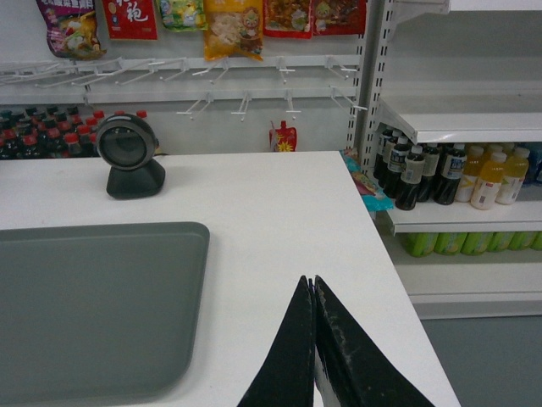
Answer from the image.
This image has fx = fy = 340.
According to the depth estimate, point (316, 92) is 113.2 cm from the camera.
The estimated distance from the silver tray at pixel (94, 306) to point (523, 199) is 129.9 cm.
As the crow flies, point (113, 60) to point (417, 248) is 120.4 cm.
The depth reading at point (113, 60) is 103.5 cm.
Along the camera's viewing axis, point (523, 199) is 114.3 cm out.
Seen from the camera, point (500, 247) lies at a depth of 128.0 cm.
